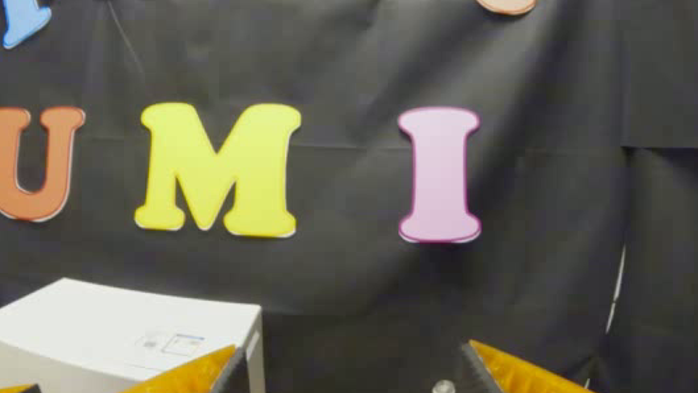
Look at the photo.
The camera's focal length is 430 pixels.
Could you figure out which of the surface at [44, 336] and the surface at [211, 37] is farther away? Reply in plain English.

Seen from the camera, of the surface at [44, 336] and the surface at [211, 37] the further one is the surface at [211, 37].

Check whether the distance from the camera to the surface at [565, 95] exceeds 400mm. Write 1 for yes and 0 for no.

1

How far are the surface at [211, 37] and the surface at [44, 336] from each other? A rough figure will do. Reply in plain English.

The surface at [44, 336] lies at a distance from the surface at [211, 37] of about 735mm.

